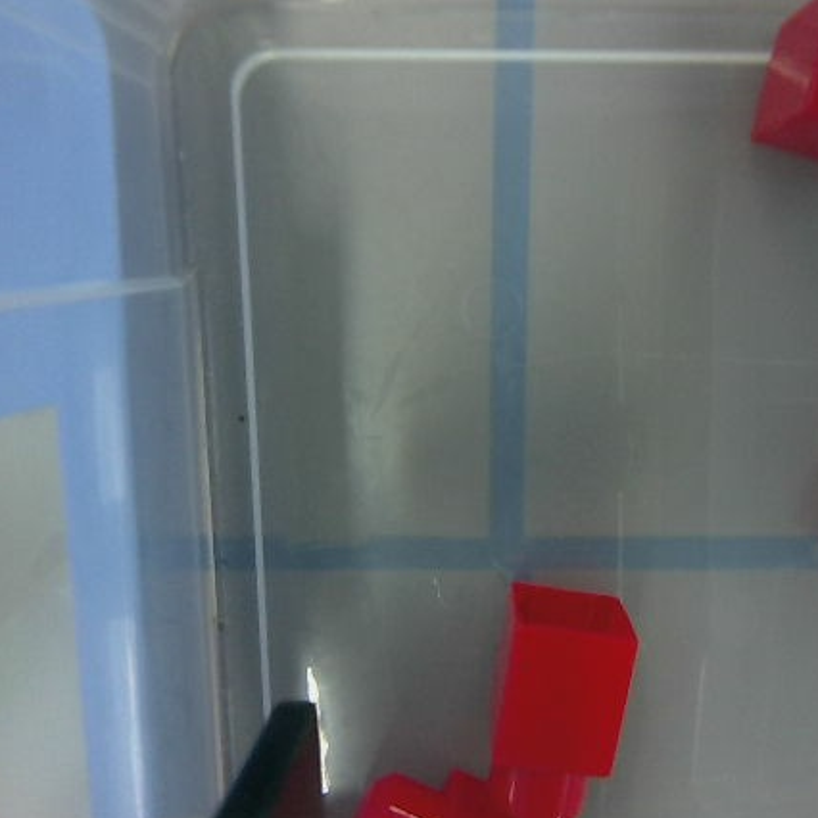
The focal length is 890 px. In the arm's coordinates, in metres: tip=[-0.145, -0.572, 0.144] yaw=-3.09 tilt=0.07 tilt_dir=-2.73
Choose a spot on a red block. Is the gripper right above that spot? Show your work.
Red block: at (563, 676)
Going straight down, the gripper lands at: (525, 545)
Error right in the picture ≈ 0.008 m
Error up in the picture ≈ -0.028 m
Picture right, in the arm's axes = (cos(yaw), sin(yaw)) = (cos(-3.09), sin(-3.09)) = (-0.999, -0.052)
Picture up, in the arm's axes = (-sin(yaw), cos(yaw)) = (0.052, -0.999)
Move = error right × picture right + error up × picture up = 0.008 × (-0.999, -0.052) + (-0.028) × (0.052, -0.999) = (-0.009, 0.028) m
Target = tip + move = (-0.145, -0.572) + (-0.009, 0.028) = (-0.154, -0.544) m
Distance to move = √((-0.009)² + 0.028²) = 0.029 m
Lined up (within 0.02 m)? 0.029 ≥ 0.02, so no
